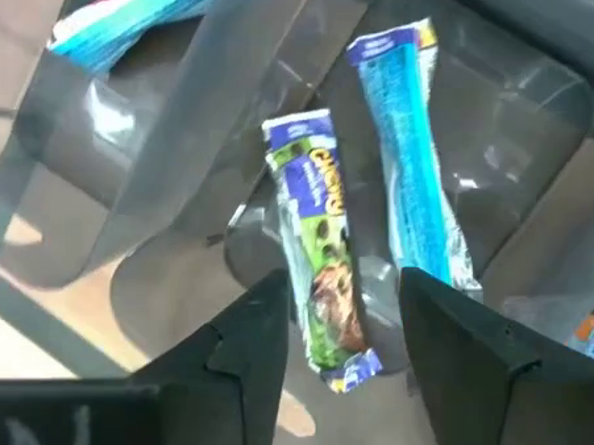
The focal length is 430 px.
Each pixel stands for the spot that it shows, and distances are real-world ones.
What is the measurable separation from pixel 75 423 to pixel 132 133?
0.757ft

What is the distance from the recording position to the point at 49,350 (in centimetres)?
27.3

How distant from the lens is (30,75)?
25.4 cm

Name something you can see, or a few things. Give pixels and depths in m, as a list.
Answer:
- blue bar [412, 154]: 0.180 m
- green multicoloured bar [322, 279]: 0.196 m

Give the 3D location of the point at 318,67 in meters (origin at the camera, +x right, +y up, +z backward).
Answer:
(0.011, 0.077, -0.213)

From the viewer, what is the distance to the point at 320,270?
0.642 feet

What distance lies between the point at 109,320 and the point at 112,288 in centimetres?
2.0

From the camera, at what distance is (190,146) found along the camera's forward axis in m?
0.17

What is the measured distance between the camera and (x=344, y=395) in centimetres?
23.2

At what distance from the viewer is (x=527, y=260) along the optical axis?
19.8 cm

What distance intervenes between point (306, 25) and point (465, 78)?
82mm

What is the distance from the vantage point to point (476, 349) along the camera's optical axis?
0.226ft

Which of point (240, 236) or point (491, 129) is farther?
point (240, 236)

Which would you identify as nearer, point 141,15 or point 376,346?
point 141,15

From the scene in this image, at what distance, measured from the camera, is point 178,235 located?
244 millimetres

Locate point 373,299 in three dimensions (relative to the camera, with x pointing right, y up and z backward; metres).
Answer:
(0.040, -0.040, -0.221)

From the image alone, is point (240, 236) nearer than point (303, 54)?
No

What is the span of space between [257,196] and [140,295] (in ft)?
0.31
